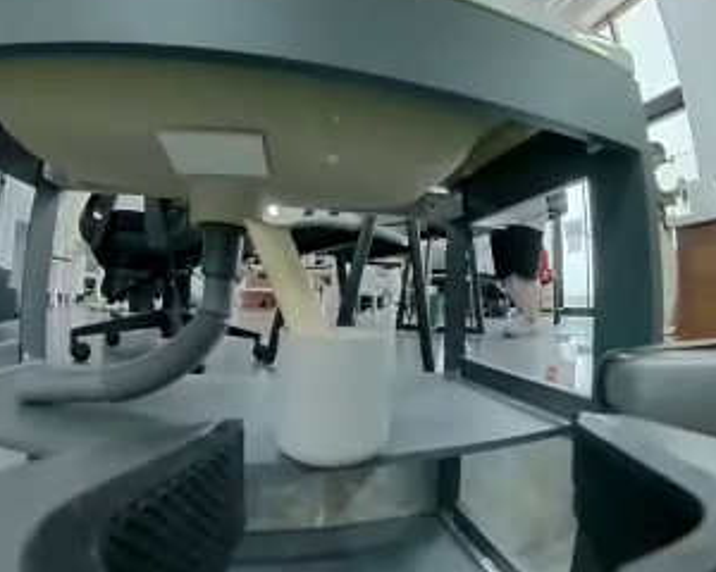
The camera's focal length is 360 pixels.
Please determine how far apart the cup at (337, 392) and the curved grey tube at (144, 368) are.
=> ~20.4 centimetres.
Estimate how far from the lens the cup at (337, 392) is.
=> ~24.1 centimetres.
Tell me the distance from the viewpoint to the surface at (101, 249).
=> ~96.4 centimetres.
